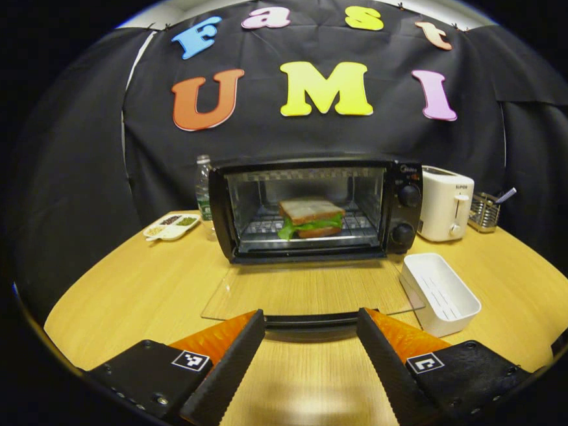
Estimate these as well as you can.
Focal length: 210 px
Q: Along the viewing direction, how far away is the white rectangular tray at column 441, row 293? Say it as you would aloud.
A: eight inches
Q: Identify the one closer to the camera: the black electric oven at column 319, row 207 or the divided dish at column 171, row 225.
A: the black electric oven
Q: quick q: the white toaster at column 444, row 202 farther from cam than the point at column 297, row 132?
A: no
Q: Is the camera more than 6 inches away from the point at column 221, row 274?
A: yes
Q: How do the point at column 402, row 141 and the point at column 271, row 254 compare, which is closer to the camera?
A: the point at column 271, row 254
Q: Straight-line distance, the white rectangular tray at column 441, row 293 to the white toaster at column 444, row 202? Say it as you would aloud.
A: eight inches
